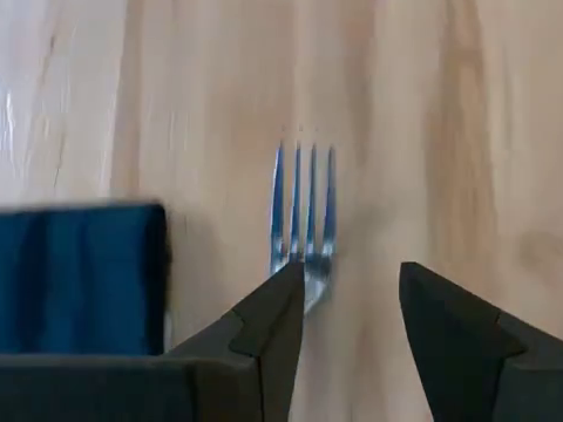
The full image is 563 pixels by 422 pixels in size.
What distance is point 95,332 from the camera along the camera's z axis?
0.545 ft

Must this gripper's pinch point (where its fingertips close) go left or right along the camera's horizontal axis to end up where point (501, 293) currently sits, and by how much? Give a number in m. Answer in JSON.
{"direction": "right", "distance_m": 0.075}

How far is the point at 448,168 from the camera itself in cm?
16.7

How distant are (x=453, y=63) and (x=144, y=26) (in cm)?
15.5

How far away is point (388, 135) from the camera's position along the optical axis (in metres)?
0.173

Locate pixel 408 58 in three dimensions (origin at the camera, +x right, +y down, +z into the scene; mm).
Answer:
(61, -74, 178)

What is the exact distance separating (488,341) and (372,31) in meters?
0.166

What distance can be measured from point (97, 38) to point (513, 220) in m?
0.220

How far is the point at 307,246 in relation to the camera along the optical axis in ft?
0.554

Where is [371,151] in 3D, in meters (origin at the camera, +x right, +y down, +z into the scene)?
(0.042, -0.027, 0.173)

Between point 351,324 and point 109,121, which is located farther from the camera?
point 109,121

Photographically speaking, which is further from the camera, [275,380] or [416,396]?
[416,396]

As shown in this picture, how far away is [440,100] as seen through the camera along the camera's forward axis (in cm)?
17.2

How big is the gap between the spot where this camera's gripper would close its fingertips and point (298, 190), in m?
0.073

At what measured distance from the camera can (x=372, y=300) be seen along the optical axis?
0.161 meters

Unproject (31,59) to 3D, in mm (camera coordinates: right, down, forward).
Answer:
(-126, -77, 204)

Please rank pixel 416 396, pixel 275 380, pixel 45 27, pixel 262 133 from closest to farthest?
pixel 275 380 < pixel 416 396 < pixel 262 133 < pixel 45 27

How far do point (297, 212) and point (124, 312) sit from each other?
0.277ft

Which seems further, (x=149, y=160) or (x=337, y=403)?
(x=149, y=160)

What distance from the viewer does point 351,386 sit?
15.7 centimetres

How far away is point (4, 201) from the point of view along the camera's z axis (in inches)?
7.60

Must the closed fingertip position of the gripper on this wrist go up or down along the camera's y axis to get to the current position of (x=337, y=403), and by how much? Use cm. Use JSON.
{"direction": "down", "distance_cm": 6.1}

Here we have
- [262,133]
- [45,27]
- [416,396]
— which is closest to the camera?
[416,396]

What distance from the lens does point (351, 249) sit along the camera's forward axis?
0.546 ft

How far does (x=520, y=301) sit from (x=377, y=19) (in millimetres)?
148

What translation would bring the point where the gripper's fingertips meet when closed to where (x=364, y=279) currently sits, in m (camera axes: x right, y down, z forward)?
(0.016, 0.010, 0.056)

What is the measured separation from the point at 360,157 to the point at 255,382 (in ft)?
0.438
